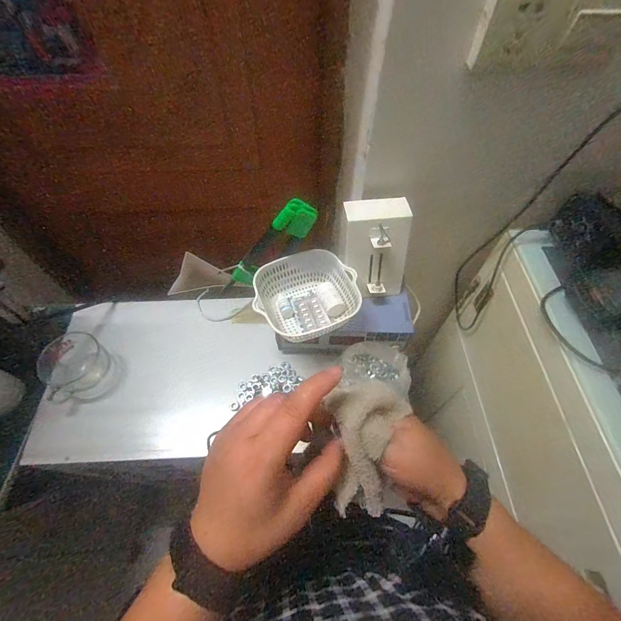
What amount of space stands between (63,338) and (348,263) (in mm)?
583

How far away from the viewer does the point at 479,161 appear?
0.752 meters

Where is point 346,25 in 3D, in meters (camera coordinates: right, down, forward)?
(0.059, -0.475, 0.563)

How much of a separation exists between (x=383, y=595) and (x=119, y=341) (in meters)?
0.627

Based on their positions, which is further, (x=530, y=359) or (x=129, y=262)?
(x=129, y=262)

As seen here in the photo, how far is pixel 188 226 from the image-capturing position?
882 mm

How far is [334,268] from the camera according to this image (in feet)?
2.050

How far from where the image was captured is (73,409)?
24.66 inches

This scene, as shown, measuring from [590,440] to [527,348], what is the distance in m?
0.173

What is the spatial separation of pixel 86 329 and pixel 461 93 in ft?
2.959

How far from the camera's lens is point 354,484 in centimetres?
26.1

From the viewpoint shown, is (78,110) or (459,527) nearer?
(459,527)

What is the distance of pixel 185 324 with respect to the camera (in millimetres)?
731

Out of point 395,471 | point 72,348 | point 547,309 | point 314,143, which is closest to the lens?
point 395,471

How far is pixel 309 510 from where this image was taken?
0.225 meters

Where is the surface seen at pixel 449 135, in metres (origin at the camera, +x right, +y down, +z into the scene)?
(0.315, -0.397, 0.765)

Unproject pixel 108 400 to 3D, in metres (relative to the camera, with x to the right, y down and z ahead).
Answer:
(-0.392, 0.175, 0.657)

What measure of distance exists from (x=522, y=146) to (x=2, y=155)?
3.251 feet

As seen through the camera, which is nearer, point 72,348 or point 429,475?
point 429,475

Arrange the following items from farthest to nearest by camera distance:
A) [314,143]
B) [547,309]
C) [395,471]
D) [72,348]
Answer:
[314,143] → [72,348] → [547,309] → [395,471]

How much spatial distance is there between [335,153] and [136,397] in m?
0.671

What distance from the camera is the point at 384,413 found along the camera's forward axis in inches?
10.22

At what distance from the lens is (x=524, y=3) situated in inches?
14.76
